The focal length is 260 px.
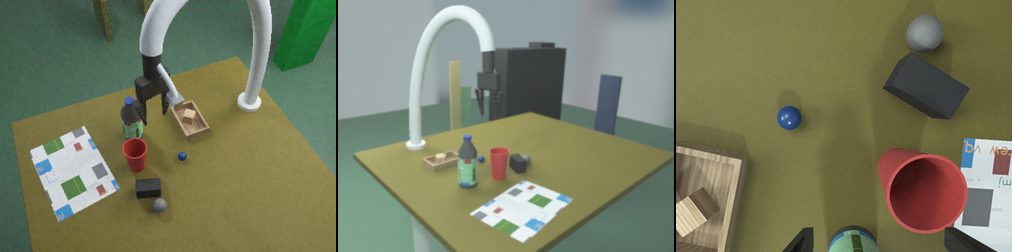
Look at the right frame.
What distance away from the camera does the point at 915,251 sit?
36.5cm

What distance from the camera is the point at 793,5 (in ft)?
1.104

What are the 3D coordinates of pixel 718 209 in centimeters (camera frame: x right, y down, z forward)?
(-16.8, 11.2, 34.2)

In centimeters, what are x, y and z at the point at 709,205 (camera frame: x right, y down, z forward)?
(-17.4, 10.3, 33.1)

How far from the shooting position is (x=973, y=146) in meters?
0.359

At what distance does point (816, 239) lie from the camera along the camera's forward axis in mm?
357

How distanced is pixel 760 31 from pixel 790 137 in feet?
0.464

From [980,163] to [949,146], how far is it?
0.050 meters

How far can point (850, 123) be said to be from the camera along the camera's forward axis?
349 millimetres

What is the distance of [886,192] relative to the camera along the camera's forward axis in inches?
9.48

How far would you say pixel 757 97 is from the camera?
0.342 m

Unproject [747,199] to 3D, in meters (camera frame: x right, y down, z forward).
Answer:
(-0.132, 0.101, 0.350)

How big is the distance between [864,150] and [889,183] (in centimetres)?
11.5

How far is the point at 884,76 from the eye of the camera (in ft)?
1.140

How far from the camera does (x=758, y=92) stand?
1.120 feet
